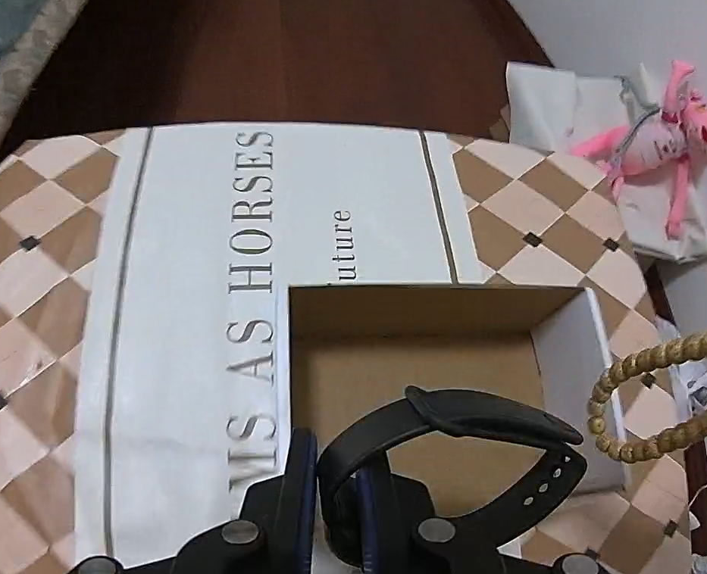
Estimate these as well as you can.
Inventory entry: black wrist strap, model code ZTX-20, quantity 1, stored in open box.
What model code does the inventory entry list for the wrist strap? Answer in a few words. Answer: ZTX-20
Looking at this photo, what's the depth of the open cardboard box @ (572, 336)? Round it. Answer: 26 centimeters
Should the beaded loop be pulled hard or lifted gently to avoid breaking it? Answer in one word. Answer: Gently
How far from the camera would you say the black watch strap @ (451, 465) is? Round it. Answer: 26 centimeters
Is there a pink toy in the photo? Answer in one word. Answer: Yes
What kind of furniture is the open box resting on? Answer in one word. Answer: Table
